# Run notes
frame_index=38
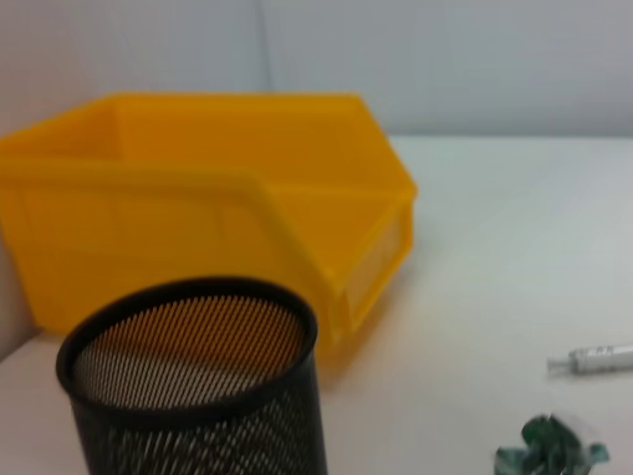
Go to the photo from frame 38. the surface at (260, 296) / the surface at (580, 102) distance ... 55.1 cm
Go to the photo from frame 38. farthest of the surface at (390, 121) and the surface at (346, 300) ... the surface at (390, 121)
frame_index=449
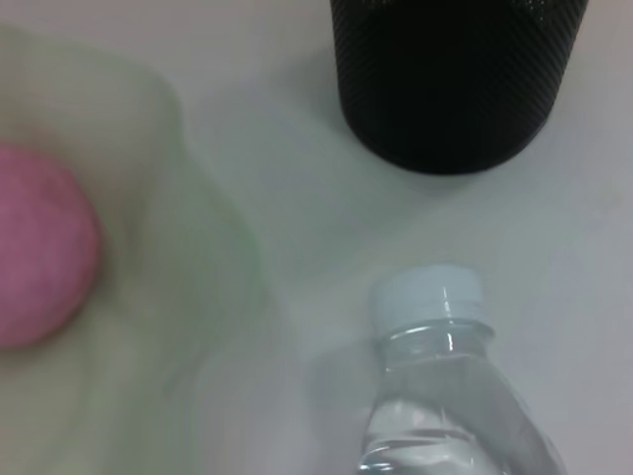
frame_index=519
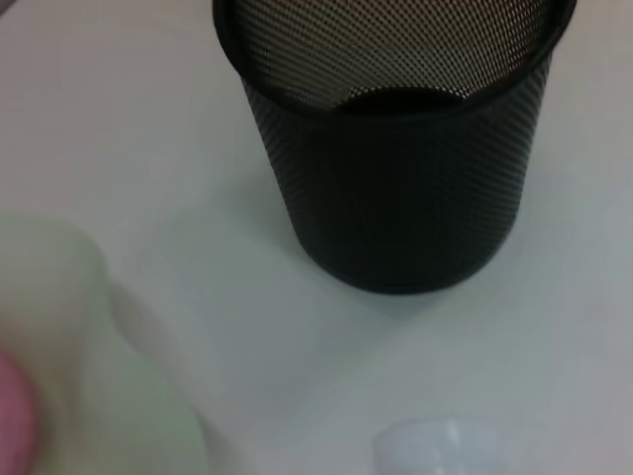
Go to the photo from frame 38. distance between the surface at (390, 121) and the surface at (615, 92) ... 21.7 cm
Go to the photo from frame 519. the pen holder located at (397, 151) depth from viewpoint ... 17.1 cm
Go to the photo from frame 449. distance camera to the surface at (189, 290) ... 25.2 cm
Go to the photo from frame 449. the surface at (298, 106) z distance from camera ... 29.3 cm
